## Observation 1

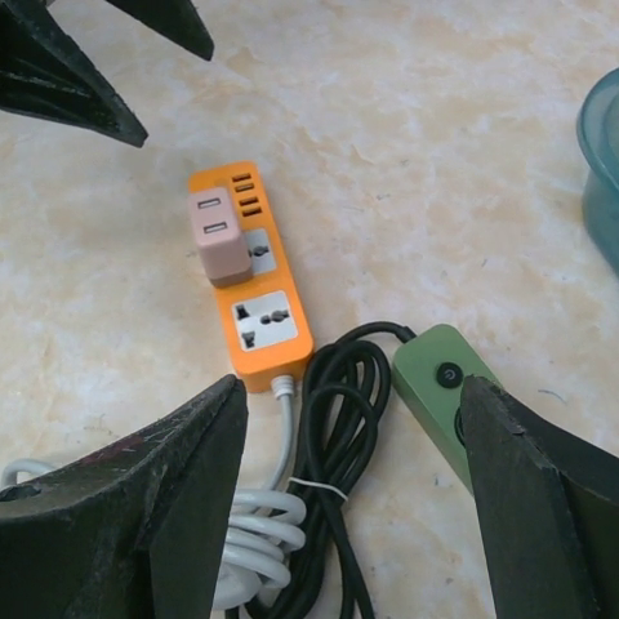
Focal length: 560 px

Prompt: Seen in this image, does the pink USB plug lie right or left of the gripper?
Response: left

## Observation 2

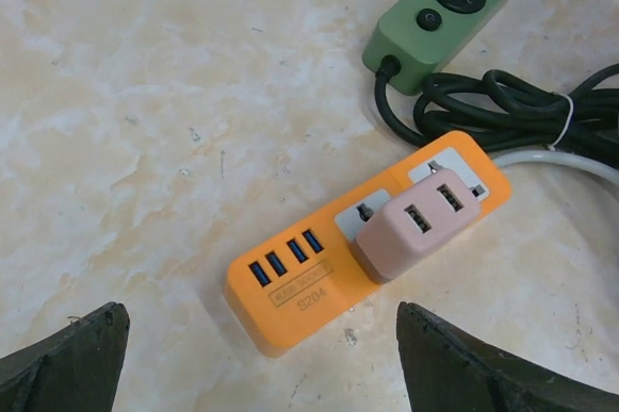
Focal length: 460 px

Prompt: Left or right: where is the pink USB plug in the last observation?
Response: right

